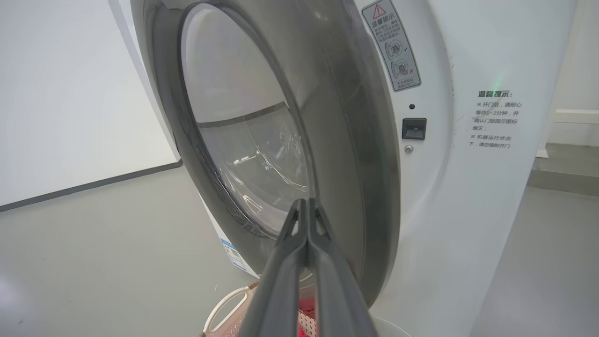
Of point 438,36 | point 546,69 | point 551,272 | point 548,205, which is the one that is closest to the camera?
point 546,69

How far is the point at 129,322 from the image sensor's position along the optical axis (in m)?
0.65

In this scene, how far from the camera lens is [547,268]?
1.719 feet

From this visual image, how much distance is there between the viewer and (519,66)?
6.48 inches

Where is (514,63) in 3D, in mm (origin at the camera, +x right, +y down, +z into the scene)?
(166, -93, 166)

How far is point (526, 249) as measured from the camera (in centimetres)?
58.0

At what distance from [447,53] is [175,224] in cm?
115.0

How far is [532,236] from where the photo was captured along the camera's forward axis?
1.995ft

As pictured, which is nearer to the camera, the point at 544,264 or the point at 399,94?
the point at 399,94

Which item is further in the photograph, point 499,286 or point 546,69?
point 499,286

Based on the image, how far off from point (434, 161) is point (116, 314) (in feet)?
3.06

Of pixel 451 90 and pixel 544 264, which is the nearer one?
pixel 451 90

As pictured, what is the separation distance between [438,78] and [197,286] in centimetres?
80.0

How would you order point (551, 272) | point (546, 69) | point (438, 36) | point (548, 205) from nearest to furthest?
1. point (546, 69)
2. point (438, 36)
3. point (551, 272)
4. point (548, 205)

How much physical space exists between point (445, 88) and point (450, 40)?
4.0 cm

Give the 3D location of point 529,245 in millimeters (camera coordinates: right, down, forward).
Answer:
(625, 163, 587)

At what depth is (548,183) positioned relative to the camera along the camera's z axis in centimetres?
76.1

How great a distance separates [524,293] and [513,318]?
79 mm

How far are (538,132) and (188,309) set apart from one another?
31.47 inches

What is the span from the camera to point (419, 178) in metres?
0.26

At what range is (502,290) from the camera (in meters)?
0.51

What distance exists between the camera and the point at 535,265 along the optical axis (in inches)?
21.26

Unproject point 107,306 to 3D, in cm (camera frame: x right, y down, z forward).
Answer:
(-60.1, 38.4, 70.1)
